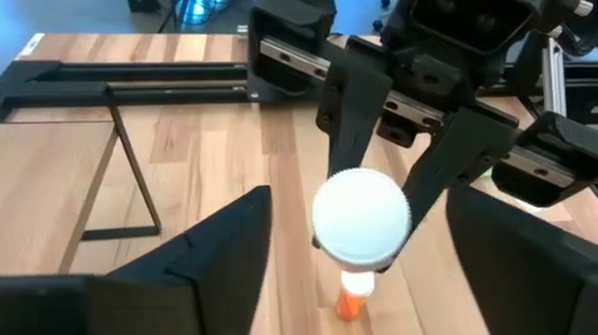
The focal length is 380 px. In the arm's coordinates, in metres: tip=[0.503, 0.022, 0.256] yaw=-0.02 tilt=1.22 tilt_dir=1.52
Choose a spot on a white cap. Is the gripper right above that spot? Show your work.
White cap: at (358, 215)
Going straight down, the gripper lands at: (359, 201)
Gap right in the image ≈ -0.001 m
Gap up in the image ≈ -0.008 m
Image right, in the arm's axes = (cos(yaw), sin(yaw)) = (cos(-0.02), sin(-0.02)) = (1.000, -0.020)
Image up, in the arm's axes = (-sin(yaw), cos(yaw)) = (0.020, 1.000)
Move = gap right × image right + gap up × image up = -0.001 × (1.000, -0.020) + (-0.008) × (0.020, 1.000) = (-0.001, -0.008) m
Goal = tip + move = (0.503, 0.022) + (-0.001, -0.008) = (0.502, 0.014) m
Length of the move = √((-0.001)² + (-0.008)²) = 0.008 m
Lined up (within 0.02 m)? 0.008 < 0.02, so yes
